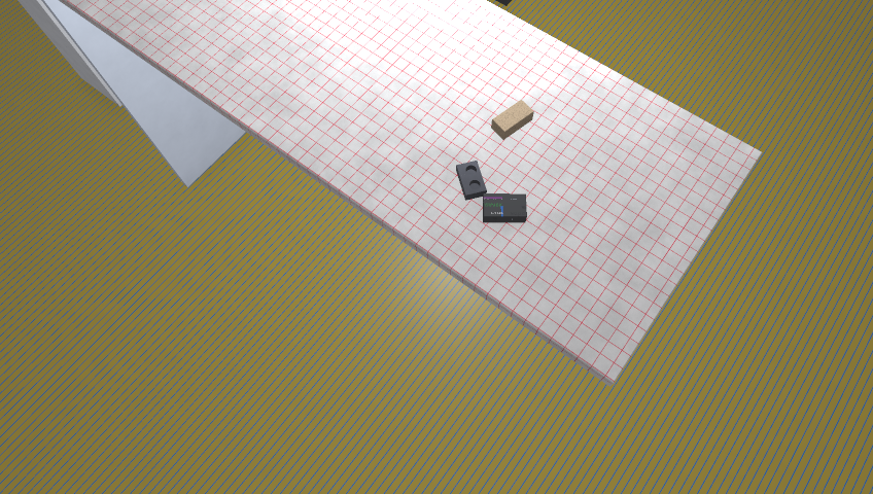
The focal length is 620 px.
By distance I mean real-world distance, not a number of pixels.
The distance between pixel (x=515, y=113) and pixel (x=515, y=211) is 21 centimetres.
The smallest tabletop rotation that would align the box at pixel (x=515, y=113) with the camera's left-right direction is 38 degrees.
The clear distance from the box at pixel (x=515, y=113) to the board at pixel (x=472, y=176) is 8 centimetres.
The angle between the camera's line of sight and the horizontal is 66 degrees.
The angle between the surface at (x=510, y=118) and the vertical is 89 degrees.
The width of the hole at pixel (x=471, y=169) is 2 centimetres.
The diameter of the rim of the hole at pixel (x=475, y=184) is 2 centimetres.
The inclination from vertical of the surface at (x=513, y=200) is 90 degrees.
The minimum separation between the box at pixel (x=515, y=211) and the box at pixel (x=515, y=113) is 13 centimetres.
